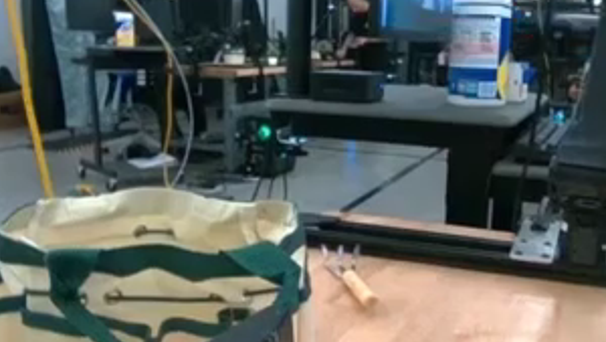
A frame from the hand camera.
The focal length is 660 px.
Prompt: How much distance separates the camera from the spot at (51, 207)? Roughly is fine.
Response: 453 millimetres

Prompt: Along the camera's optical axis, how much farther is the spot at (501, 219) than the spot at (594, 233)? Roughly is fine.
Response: 385 millimetres

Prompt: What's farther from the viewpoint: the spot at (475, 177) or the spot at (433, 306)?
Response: The spot at (475, 177)

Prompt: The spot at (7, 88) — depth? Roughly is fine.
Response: 6382 millimetres

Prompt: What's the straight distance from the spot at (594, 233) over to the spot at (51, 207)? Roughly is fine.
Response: 558 millimetres

